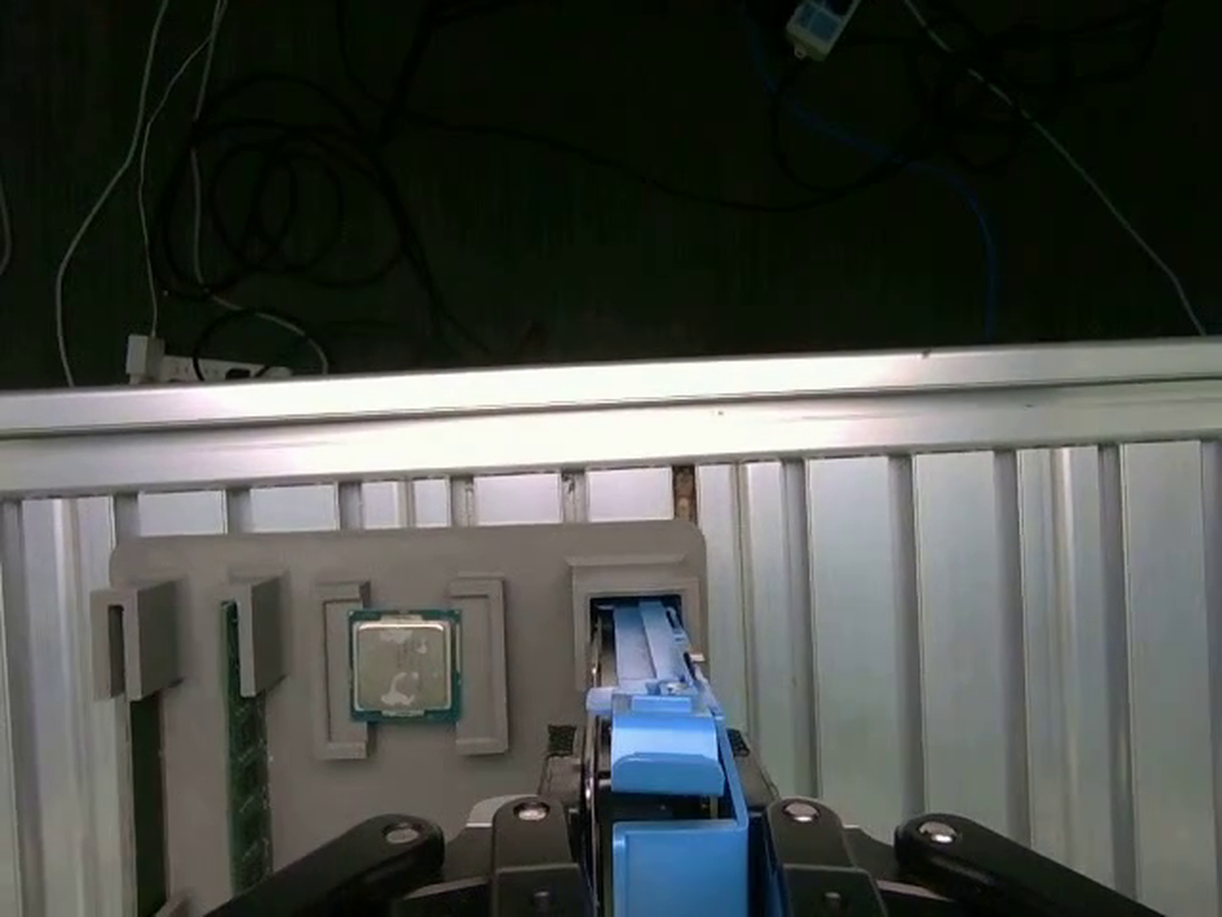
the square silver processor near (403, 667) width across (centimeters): 4
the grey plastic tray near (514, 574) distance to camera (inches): 10
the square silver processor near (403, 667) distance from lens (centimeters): 25
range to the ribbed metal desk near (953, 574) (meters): 0.28
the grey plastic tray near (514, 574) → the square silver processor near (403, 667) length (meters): 0.05
